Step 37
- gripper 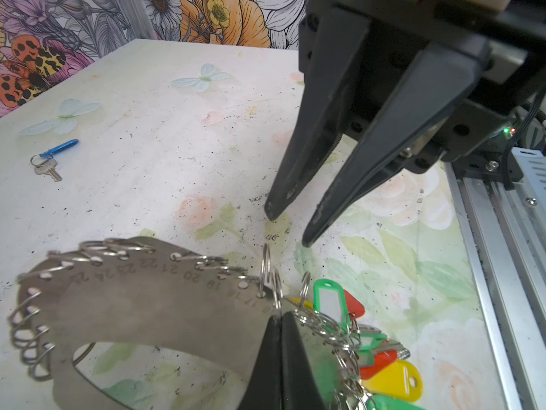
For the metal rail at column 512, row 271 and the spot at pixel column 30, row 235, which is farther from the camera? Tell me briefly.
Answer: My answer is the spot at pixel column 30, row 235.
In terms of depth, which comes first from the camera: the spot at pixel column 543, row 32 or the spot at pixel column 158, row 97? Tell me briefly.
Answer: It's the spot at pixel column 543, row 32.
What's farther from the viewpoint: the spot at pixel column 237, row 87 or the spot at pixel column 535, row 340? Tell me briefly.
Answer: Looks like the spot at pixel column 237, row 87.
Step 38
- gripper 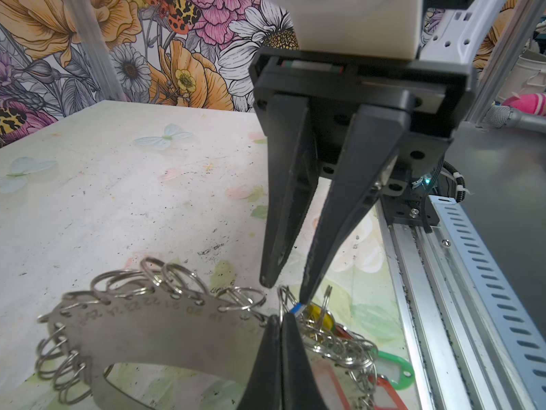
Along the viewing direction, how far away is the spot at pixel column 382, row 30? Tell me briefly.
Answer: Looks like 81 mm.
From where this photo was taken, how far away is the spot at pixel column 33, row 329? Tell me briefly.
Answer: Roughly 225 mm from the viewpoint.
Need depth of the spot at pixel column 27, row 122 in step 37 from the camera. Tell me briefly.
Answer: It's 400 mm away.
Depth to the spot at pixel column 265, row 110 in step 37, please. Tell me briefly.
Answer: The camera is 382 mm from the spot at pixel column 265, row 110 in step 37.
